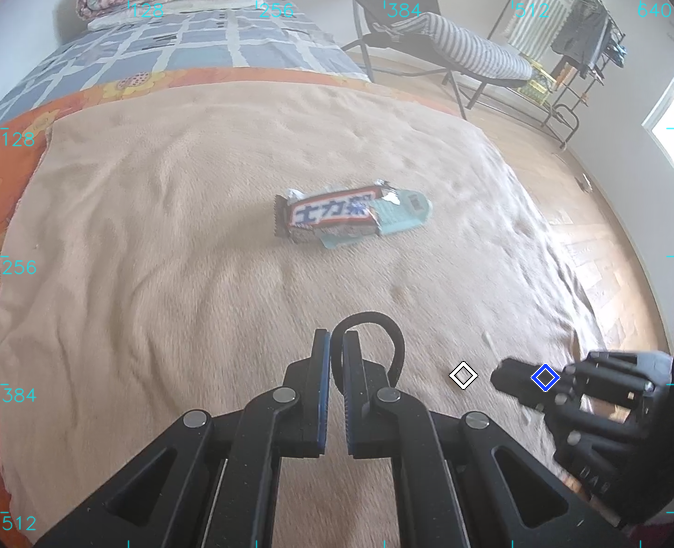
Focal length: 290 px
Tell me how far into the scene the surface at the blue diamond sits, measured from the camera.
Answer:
12.2 cm
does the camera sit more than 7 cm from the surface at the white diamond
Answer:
yep
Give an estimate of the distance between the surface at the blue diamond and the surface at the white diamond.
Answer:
6.7 cm
